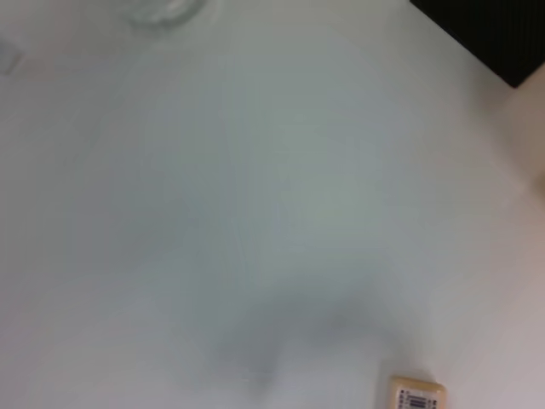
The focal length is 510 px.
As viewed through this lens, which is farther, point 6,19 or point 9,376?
point 6,19

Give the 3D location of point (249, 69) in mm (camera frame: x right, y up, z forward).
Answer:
(-14, 67, 255)

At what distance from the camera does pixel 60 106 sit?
0.252 metres

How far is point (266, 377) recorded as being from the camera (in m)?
0.228

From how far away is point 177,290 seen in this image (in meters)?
0.235

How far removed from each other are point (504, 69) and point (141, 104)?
17.5 cm

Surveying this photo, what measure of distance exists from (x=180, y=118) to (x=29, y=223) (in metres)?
0.085

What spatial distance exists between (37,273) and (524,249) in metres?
0.222

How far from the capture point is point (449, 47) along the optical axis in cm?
25.7

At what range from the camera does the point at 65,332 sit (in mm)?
232

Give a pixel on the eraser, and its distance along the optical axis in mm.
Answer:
(416, 396), 221 mm

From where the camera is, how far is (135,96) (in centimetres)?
25.3

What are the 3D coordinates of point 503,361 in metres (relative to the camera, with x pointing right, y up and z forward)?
(0.099, -0.068, 0.228)

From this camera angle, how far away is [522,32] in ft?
0.741

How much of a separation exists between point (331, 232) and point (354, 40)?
0.097 metres

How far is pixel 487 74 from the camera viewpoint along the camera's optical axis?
0.254 m

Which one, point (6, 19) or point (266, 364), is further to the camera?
point (6, 19)
